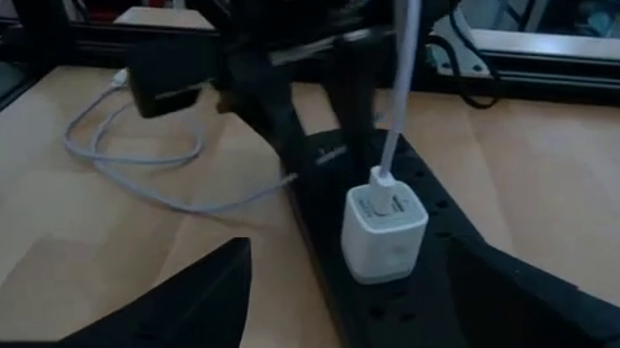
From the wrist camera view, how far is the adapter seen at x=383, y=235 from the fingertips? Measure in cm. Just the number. 8.5
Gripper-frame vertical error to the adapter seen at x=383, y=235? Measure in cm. down 3.4
